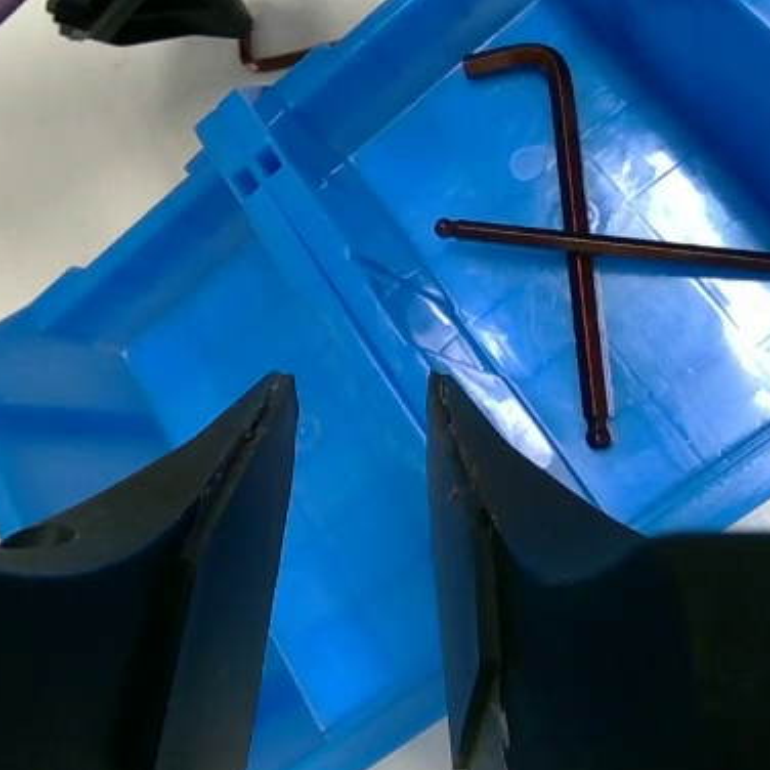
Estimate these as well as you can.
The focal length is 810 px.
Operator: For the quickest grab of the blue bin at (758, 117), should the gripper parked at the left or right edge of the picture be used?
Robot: right
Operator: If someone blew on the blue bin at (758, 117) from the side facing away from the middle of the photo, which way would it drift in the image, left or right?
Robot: left
